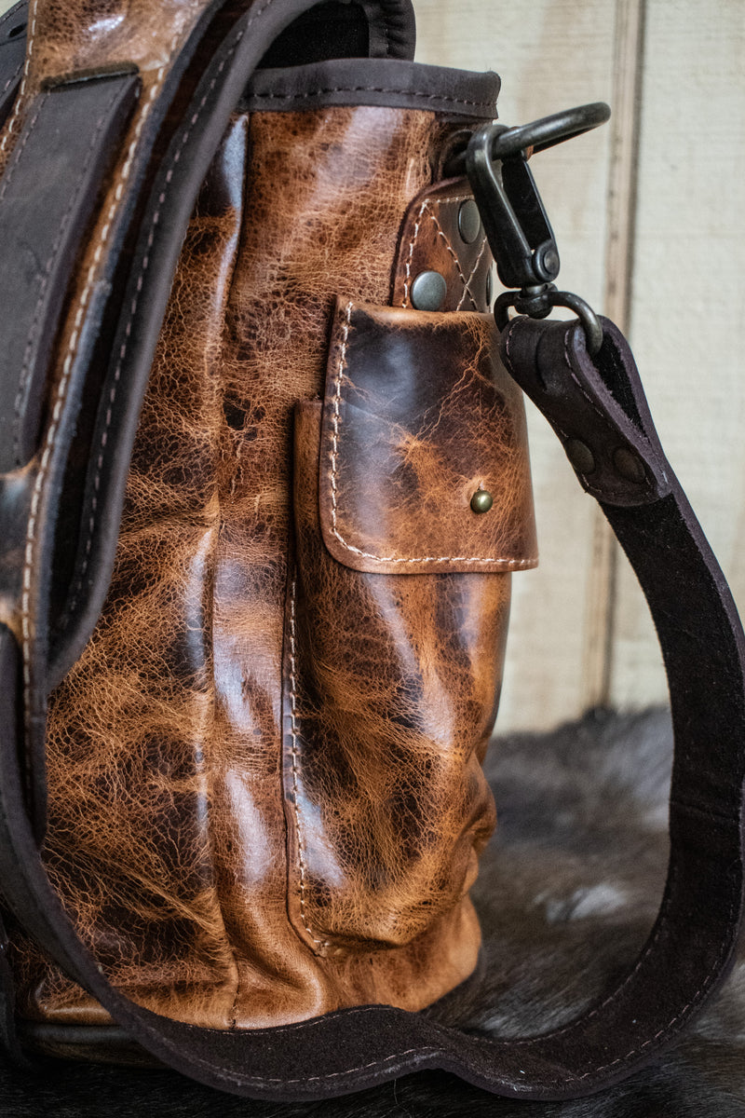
At what distance from the camera does the side pocket appear, in inches? Leave out the unit. 19.1
The side pocket, length end to end, in inches? Leave out the unit. 7.9
